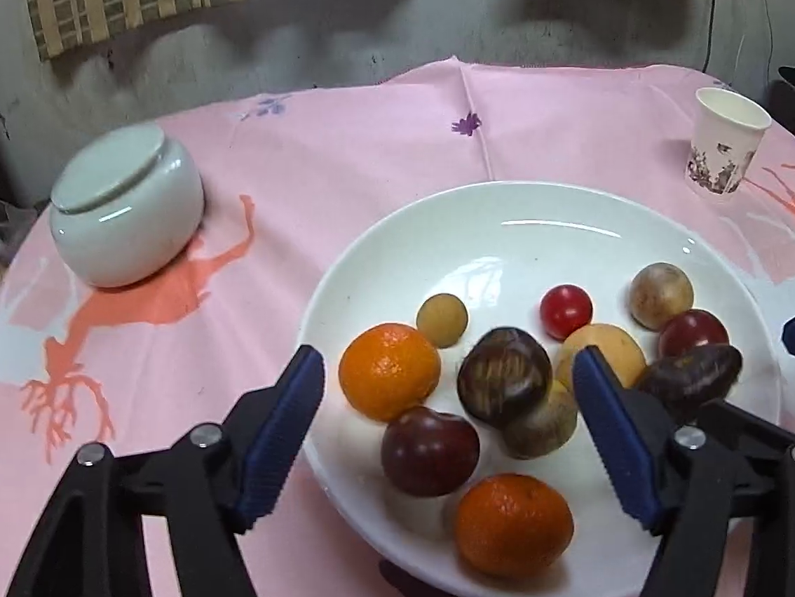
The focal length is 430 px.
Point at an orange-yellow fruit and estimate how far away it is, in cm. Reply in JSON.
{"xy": [390, 367], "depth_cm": 17.4}
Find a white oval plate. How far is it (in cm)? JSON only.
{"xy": [491, 243], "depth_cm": 27.7}
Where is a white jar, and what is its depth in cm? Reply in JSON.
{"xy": [129, 199], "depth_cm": 23.4}
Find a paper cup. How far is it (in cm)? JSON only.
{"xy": [732, 123], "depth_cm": 27.3}
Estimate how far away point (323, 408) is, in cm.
18.1
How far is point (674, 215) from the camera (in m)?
0.310
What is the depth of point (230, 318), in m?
0.238
